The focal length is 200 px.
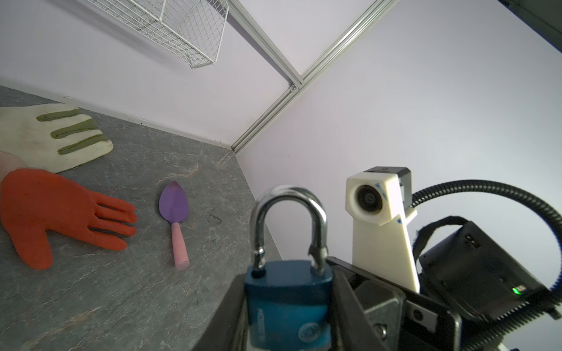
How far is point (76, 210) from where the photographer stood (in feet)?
1.100

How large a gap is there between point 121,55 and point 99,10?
0.083m

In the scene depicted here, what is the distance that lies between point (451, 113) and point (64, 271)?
91.1 centimetres

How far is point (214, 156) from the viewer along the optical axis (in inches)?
29.84

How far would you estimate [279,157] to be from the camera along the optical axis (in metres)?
0.834

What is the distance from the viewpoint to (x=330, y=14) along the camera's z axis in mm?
621

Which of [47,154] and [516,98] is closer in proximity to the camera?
[47,154]

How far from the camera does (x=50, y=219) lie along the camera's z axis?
12.20 inches

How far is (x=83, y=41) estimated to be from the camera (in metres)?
0.409

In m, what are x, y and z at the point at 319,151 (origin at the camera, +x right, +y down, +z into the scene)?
(0.148, -0.083, 0.754)

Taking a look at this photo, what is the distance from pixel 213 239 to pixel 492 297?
524 millimetres

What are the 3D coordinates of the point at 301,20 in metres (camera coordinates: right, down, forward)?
(0.060, -0.432, 0.589)

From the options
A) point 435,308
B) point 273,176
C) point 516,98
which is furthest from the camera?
point 273,176

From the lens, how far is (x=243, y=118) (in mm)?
826

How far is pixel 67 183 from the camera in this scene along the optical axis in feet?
1.140

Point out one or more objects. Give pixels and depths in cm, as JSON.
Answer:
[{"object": "purple trowel", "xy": [174, 209], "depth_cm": 49.5}, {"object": "white glove", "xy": [45, 134], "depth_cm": 37.1}, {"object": "red glove", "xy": [49, 212], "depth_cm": 31.2}, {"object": "blue padlock", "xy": [289, 303], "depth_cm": 8.1}]

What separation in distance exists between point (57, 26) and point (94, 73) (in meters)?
0.091

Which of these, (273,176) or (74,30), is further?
(273,176)
